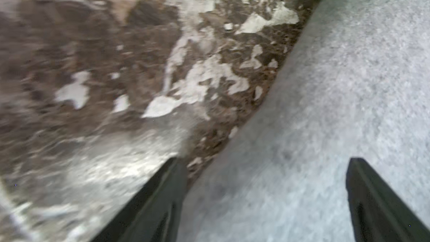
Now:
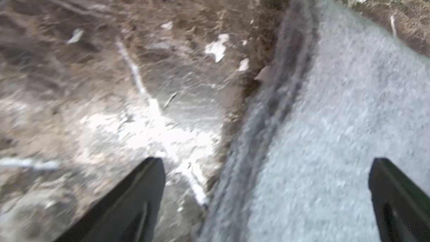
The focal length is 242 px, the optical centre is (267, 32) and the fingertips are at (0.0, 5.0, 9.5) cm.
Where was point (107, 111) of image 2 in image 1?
out of view
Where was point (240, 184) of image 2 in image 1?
out of view
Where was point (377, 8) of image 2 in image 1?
out of view
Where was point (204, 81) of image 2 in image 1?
[65, 137]
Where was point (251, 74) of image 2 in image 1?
[136, 112]
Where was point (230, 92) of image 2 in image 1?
[109, 142]
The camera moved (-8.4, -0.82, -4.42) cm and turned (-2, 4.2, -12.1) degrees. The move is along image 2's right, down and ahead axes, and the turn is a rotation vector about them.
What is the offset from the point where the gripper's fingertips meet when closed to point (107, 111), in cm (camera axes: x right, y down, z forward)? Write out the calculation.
Match in image 1: out of view, so can't triangulate
Estimated depth ~ 14.4 cm
Right of the camera ~ -9.5 cm
Down from the camera ~ 4.4 cm
Offset = (right, down, depth) - fingertips = (-9.5, 4.4, 14.4) - (0.0, 5.0, 9.5) = (-9.5, -0.6, 4.9) cm
Would closing now pinch that exact spot? no
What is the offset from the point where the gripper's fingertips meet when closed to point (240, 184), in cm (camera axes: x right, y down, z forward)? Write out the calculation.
Match in image 1: out of view, so can't triangulate
Estimated depth ~ 16.3 cm
Right of the camera ~ -1.8 cm
Down from the camera ~ 9.6 cm
Offset = (right, down, depth) - fingertips = (-1.8, 9.6, 16.3) - (0.0, 5.0, 9.5) = (-1.8, 4.6, 6.8) cm
Would closing now pinch that exact spot? no
